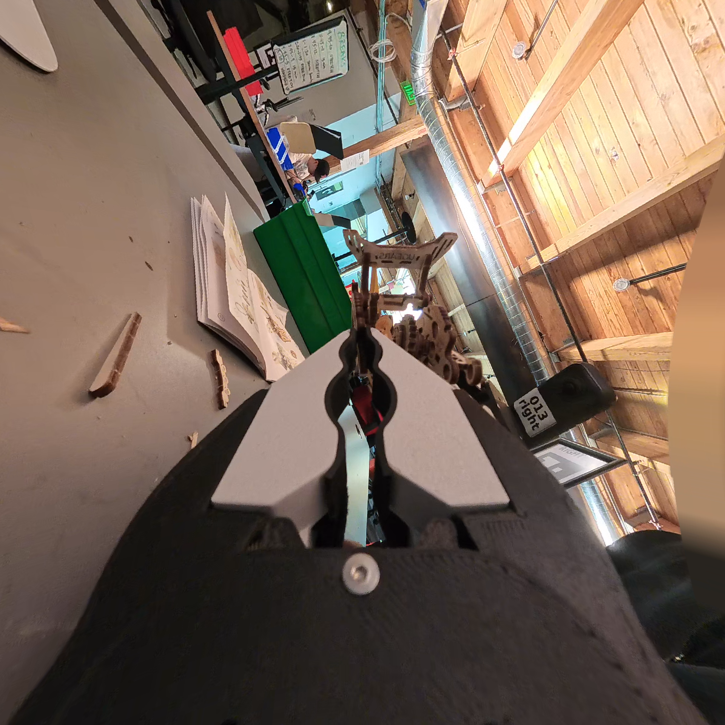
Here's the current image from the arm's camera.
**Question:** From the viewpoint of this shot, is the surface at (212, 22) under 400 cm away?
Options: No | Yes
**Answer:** Yes

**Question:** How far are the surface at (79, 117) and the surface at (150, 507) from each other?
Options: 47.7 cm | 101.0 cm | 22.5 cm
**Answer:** 22.5 cm

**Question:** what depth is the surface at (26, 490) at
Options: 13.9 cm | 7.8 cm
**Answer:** 7.8 cm

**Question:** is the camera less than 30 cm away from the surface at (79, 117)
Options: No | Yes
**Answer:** Yes

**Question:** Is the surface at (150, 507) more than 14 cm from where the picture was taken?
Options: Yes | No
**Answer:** No

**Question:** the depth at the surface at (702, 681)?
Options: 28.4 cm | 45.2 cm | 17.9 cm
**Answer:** 17.9 cm

